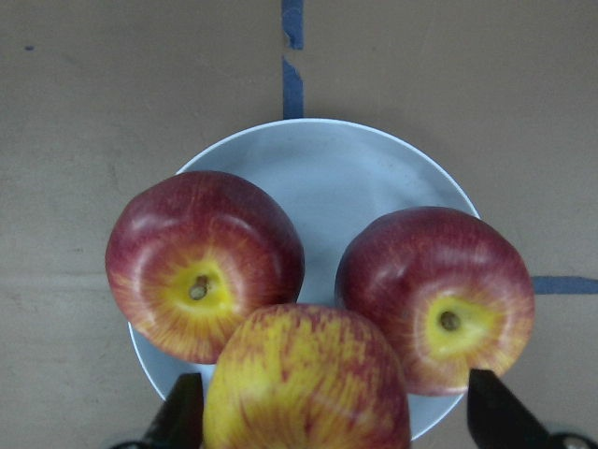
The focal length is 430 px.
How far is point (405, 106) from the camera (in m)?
0.212
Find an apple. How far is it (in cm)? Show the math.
Location: (204, 250)
Edges: (126, 316), (275, 203)
Size in the image = √((275 − 126)² + (316 − 203)²) = 187 px
Real size ≈ 7.1 cm
Depth = focal length × real size ÷ size in the image = 430 × 7.1 ÷ 187 = 16.3 cm
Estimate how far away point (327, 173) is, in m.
0.212
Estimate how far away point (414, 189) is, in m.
0.211
